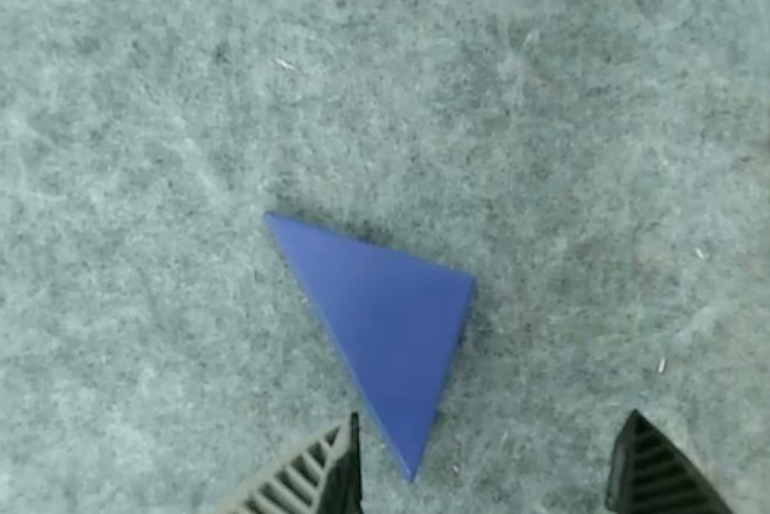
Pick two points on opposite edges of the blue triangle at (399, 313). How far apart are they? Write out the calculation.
Real size ≈ 3.3 cm
Opposite edges: (338, 347), (468, 276)
Size in the image = √((468 − 338)² + (347 − 276)²) = 148 px
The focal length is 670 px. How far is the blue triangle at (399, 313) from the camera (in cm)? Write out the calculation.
Depth = focal length × real size / size in the image = 670 × 3.3 / 148 = 14.9 cm
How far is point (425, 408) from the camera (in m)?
0.15
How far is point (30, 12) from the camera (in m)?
0.15
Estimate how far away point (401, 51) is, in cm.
15.5
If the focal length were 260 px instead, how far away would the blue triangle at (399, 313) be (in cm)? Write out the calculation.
Depth = focal length × real size / size in the image = 260 × 3.3 / 148 = 5.8 cm
